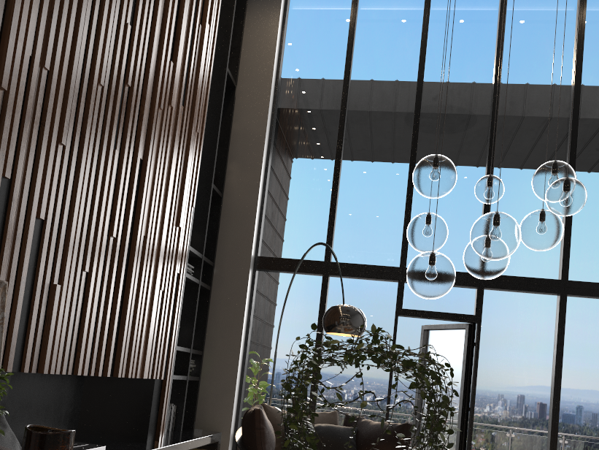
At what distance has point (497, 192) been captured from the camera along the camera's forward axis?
377 cm

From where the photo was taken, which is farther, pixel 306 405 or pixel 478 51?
pixel 478 51

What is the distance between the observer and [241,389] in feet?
23.4

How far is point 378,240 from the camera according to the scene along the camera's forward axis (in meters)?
7.45

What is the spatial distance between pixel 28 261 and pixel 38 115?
77cm

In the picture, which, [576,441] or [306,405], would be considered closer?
[306,405]

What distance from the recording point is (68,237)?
12.3ft

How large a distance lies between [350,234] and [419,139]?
136cm

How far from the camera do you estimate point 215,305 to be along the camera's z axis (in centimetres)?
725

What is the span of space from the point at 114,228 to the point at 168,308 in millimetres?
1367

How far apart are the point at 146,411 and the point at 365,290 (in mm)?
3047

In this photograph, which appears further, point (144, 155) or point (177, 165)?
point (177, 165)

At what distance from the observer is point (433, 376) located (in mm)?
1271

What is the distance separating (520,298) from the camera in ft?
23.2

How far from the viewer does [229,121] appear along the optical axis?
7746 millimetres

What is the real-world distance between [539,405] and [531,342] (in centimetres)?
68

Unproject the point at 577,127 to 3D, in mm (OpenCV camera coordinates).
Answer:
(3052, -1048, 7363)

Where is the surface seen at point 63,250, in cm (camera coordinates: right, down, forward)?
(-139, 15, 374)

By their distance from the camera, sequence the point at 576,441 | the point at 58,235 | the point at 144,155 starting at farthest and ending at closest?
1. the point at 576,441
2. the point at 144,155
3. the point at 58,235

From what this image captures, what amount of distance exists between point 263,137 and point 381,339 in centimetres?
650

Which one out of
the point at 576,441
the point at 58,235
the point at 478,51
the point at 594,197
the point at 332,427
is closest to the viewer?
the point at 58,235

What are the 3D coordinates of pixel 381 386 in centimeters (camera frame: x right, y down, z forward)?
(92, 181, 703)

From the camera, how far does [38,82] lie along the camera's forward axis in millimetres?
3438
